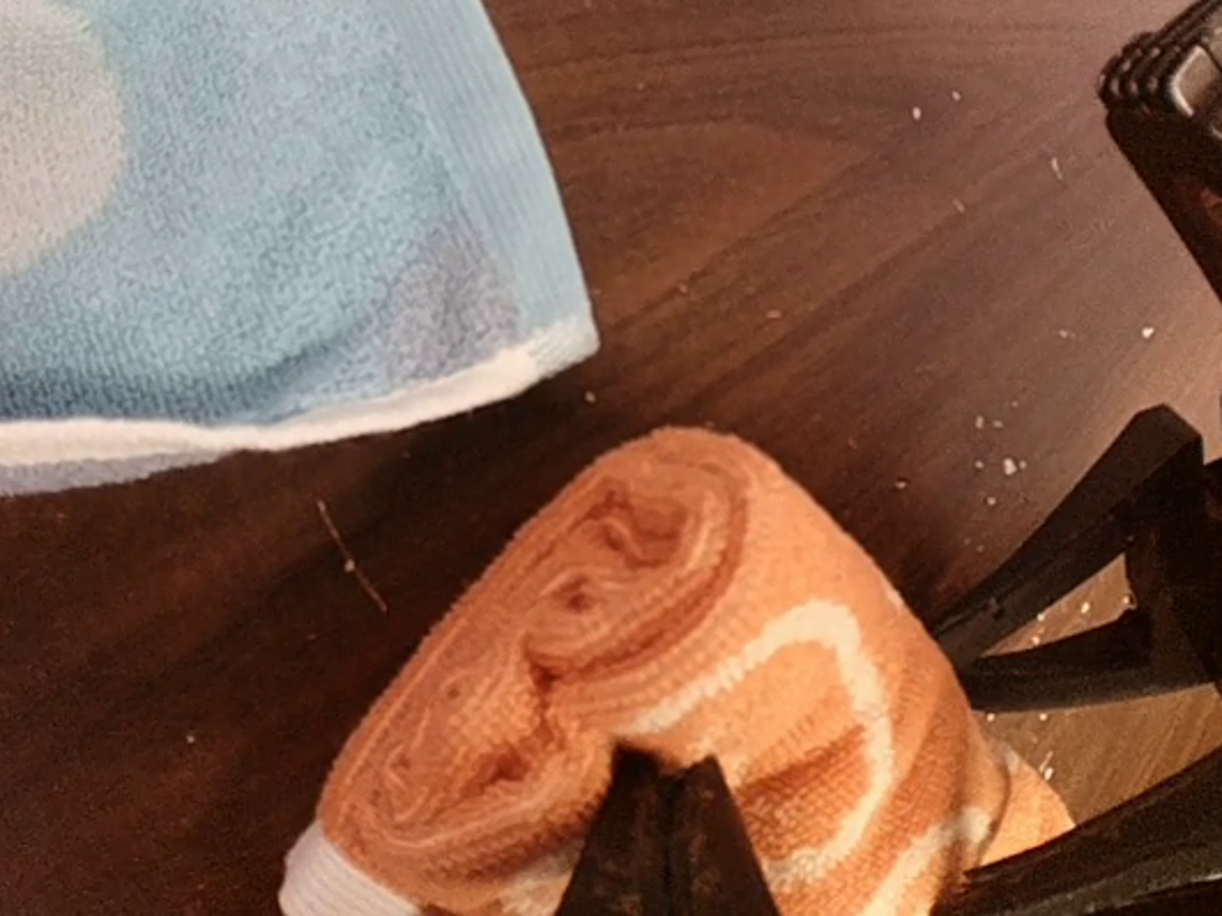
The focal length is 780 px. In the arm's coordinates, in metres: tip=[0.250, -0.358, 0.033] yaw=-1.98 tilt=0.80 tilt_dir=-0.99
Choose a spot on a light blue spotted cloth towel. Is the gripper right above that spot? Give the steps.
Light blue spotted cloth towel: at (233, 196)
Spot straight below the gripper: (587, 744)
Offset right in the picture ≈ -0.061 m
Offset up in the picture ≈ 0.078 m
Picture right, in the arm's axes = (cos(yaw), sin(yaw)) = (cos(-1.98), sin(-1.98)) = (-0.398, -0.917)
Picture up, in the arm's axes = (-sin(yaw), cos(yaw)) = (0.917, -0.398)
Move = offset right × picture right + offset up × picture up = -0.061 × (-0.398, -0.917) + 0.078 × (0.917, -0.398) = (0.096, 0.025) m
Target = tip + move = (0.250, -0.358) + (0.096, 0.025) = (0.346, -0.333) m
Distance to move = √(0.096² + 0.025²) = 0.099 m
Lined up (within 0.02 m)? 0.099 ≥ 0.02, so no
